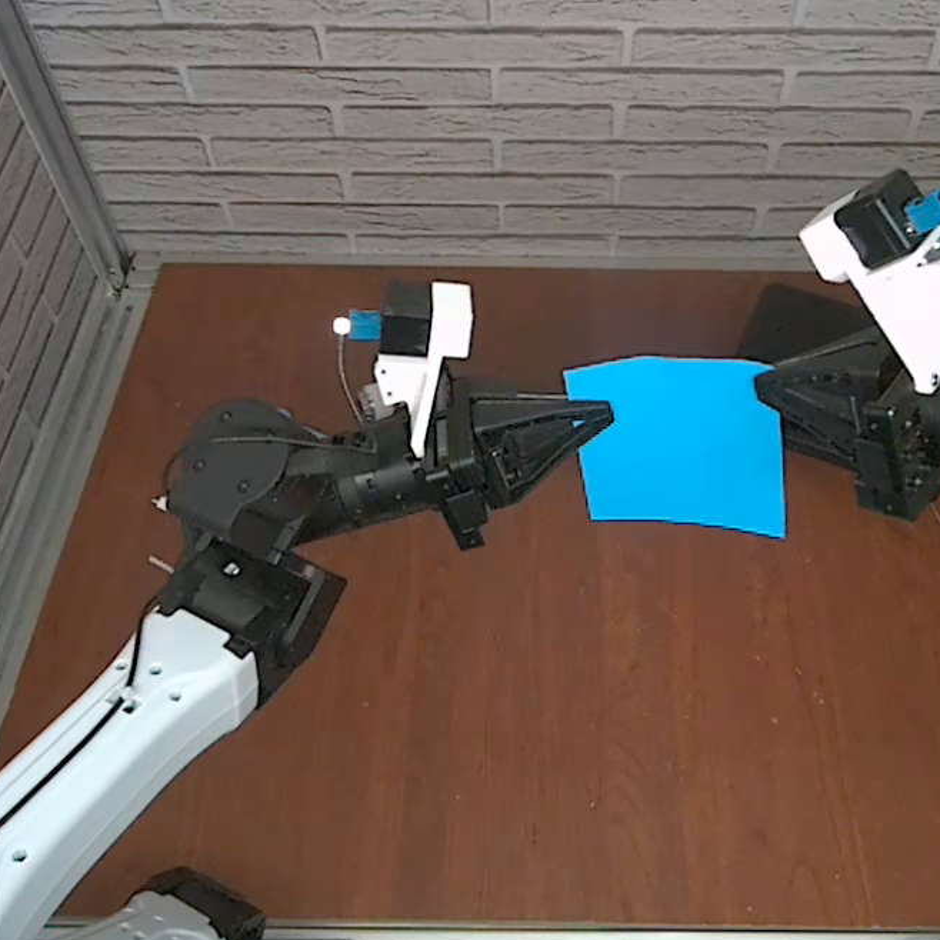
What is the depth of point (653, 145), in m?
1.145
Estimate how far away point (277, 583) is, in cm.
57.3
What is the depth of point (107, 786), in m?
0.469
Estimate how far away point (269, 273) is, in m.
1.228
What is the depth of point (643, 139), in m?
1.134
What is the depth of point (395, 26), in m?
1.026
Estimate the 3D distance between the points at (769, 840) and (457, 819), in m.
0.252
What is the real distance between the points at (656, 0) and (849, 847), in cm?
77.5
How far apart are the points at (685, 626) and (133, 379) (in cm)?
65.0
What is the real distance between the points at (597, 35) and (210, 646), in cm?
72.8
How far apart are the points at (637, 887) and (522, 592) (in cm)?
27.1
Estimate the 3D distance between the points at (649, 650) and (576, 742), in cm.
10.8
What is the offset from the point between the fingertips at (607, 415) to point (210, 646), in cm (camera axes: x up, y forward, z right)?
-11.7, -5.4, -20.7
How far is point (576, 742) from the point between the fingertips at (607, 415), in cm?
41.2
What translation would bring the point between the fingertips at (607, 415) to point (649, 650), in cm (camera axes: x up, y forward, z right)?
-23.0, 35.0, 5.5
